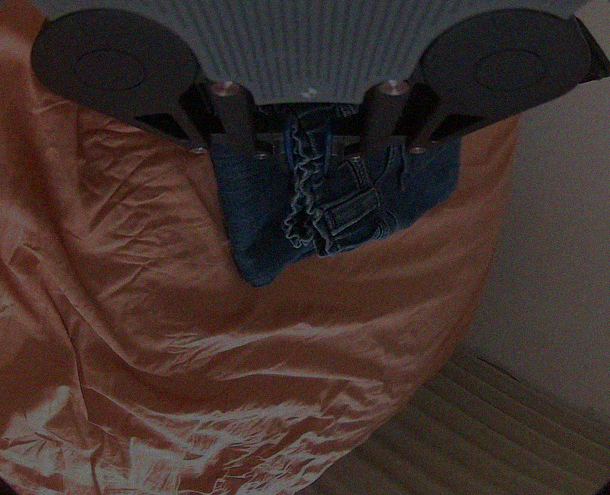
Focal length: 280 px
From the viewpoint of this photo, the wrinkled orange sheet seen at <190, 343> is 8.3in away.
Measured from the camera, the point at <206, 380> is 9.6in away.
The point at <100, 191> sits 5.3in from the camera.
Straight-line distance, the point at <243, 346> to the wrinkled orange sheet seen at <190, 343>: 2.4in.
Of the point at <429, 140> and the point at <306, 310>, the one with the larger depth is the point at <306, 310>.
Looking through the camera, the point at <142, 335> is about 7.4in away.
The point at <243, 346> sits 10.2in from the camera.
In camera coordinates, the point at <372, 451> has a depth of 44.8in.
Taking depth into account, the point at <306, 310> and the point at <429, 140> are 9.3in apart.
